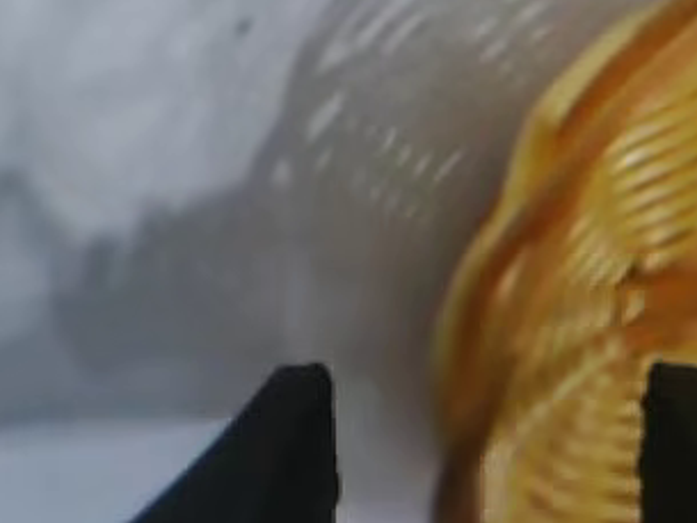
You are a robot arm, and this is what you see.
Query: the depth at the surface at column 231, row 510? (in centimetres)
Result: 9.4 centimetres
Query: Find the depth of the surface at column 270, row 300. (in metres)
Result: 0.146 metres
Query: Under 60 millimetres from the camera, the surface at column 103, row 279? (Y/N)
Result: N
